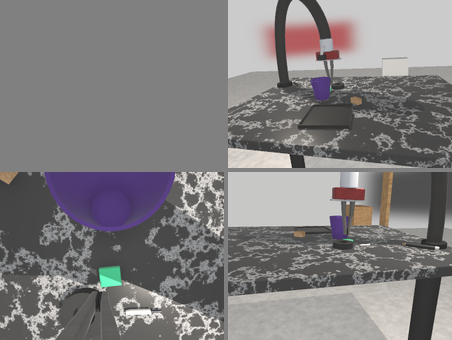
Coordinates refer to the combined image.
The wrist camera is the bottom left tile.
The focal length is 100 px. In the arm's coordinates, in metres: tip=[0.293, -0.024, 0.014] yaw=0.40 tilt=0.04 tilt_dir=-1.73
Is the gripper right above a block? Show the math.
Block: pixel (110, 276)
Where the gripper would land: (102, 285)
Error right in the image ≈ 0.013 m
Error up in the image ≈ 0.020 m
Image right, in the arm's axes = (cos(yaw), sin(yaw)) = (cos(0.40), sin(0.40)) = (0.921, 0.389)
Image up, in the arm's axes = (-sin(yaw), cos(yaw)) = (-0.389, 0.921)
Move = error right × image right + error up × image up = 0.013 × (0.921, 0.389) + 0.020 × (-0.389, 0.921) = (0.004, 0.023) m
Goal = tip + move = (0.293, -0.024) + (0.004, 0.023) = (0.297, -0.001) m
Length of the move = √(0.004² + 0.023²) = 0.023 m
Lined up (within 0.02 m)? 0.023 ≥ 0.02, so no
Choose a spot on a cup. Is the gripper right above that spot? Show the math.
Cup: pixel (110, 196)
Where the gripper would land: (102, 285)
Error right in the image ≈ 0.011 m
Error up in the image ≈ 0.134 m
Image right, in the arm's axes = (cos(yaw), sin(yaw)) = (cos(0.40), sin(0.40)) = (0.921, 0.389)
Image up, in the arm's axes = (-sin(yaw), cos(yaw)) = (-0.389, 0.921)
Move = error right × image right + error up × image up = 0.011 × (0.921, 0.389) + 0.134 × (-0.389, 0.921) = (-0.042, 0.128) m
Goal = tip + move = (0.293, -0.024) + (-0.042, 0.128) = (0.251, 0.104) m
Length of the move = √((-0.042)² + 0.128²) = 0.135 m
Lined up (within 0.02 m)? 0.135 ≥ 0.02, so no
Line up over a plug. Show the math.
Plug: pixel (141, 311)
Where the gripper would land: (102, 285)
Error right in the image ≈ 0.062 m
Error up in the image ≈ -0.039 m
Image right, in the arm's axes = (cos(yaw), sin(yaw)) = (cos(0.40), sin(0.40)) = (0.921, 0.389)
Image up, in the arm's axes = (-sin(yaw), cos(yaw)) = (-0.389, 0.921)
Move = error right × image right + error up × image up = 0.062 × (0.921, 0.389) + (-0.039) × (-0.389, 0.921) = (0.072, -0.012) m
Goal = tip + move = (0.293, -0.024) + (0.072, -0.012) = (0.365, -0.036) m
Length of the move = √(0.072² + (-0.012)²) = 0.073 m
Lined up before moving (within 0.02 m)? 0.073 ≥ 0.02, so no
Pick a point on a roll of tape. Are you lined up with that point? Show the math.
Roll of tape: pixel (76, 302)
Where the gripper would land: (102, 285)
Error right in the image ≈ -0.036 m
Error up in the image ≈ -0.018 m
Image right, in the arm's axes = (cos(yaw), sin(yaw)) = (cos(0.40), sin(0.40)) = (0.921, 0.389)
Image up, in the arm's axes = (-sin(yaw), cos(yaw)) = (-0.389, 0.921)
Move = error right × image right + error up × image up = -0.036 × (0.921, 0.389) + (-0.018) × (-0.389, 0.921) = (-0.026, -0.031) m
Goal = tip + move = (0.293, -0.024) + (-0.026, -0.031) = (0.267, -0.055) m
Length of the move = √((-0.026)² + (-0.031)²) = 0.040 m
Lined up (within 0.02 m)? 0.040 ≥ 0.02, so no
